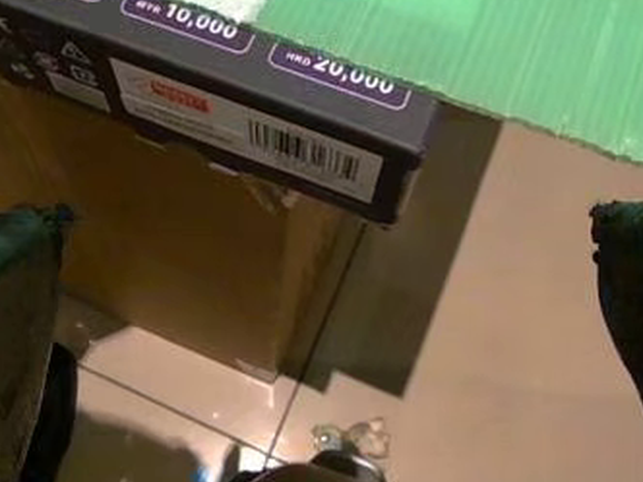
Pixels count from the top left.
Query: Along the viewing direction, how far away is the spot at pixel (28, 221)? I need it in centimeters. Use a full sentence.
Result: From the lens, the spot at pixel (28, 221) is about 8.6 cm away.
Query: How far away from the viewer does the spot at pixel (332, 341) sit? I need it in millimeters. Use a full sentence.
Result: The z-distance from the camera to the spot at pixel (332, 341) is 784 mm.
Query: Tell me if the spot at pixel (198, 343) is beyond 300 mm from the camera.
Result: yep
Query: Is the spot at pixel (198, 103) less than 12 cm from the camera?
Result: nope
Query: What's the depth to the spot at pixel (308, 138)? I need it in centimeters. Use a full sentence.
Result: The z-distance from the camera to the spot at pixel (308, 138) is 19.7 cm.
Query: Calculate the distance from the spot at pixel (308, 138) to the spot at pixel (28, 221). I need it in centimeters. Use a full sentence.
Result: The 3D distance between the spot at pixel (308, 138) and the spot at pixel (28, 221) comes to 11.7 cm.
